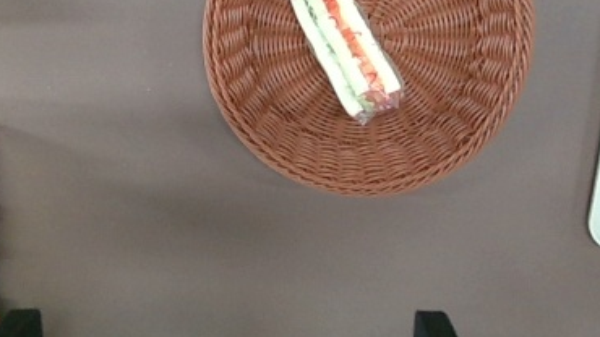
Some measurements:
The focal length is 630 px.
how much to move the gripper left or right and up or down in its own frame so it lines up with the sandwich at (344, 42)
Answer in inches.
The gripper should go 2.7 in right and 2.1 in up.
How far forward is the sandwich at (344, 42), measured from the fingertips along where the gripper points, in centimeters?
Roughly 37.4 cm ahead of the tips.
